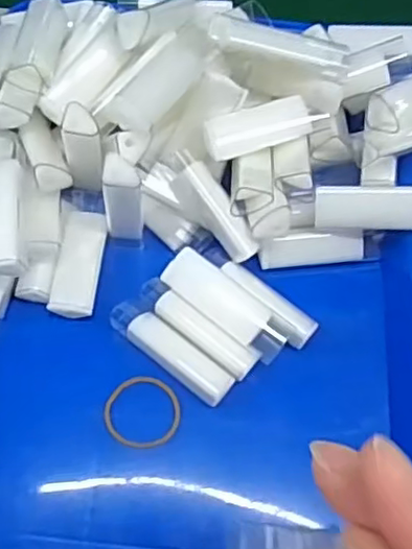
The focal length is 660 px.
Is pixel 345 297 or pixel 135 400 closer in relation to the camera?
pixel 135 400

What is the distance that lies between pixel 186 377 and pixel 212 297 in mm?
41

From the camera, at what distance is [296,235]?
34.5 centimetres

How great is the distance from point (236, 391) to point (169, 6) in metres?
0.205

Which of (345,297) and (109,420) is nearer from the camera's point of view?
(109,420)

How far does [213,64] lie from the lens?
13.36 inches

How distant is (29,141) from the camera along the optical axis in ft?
1.070

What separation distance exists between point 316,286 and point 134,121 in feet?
0.426

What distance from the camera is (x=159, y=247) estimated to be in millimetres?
358

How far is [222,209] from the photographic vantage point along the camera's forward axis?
1.077ft

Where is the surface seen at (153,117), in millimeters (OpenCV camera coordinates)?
(-25, -75, 310)

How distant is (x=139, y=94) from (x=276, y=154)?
81mm

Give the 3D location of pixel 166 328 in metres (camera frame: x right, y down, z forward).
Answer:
(-0.019, 0.026, 0.326)

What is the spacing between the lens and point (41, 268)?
328mm

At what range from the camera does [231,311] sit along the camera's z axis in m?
0.325

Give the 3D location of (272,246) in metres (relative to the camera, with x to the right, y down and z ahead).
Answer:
(0.035, -0.015, 0.349)

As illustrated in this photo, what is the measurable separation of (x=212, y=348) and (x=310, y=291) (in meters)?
0.065

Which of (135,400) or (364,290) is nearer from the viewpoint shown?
(135,400)

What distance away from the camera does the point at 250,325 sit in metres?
0.323

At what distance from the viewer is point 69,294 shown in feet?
1.069

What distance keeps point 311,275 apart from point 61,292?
0.434 ft
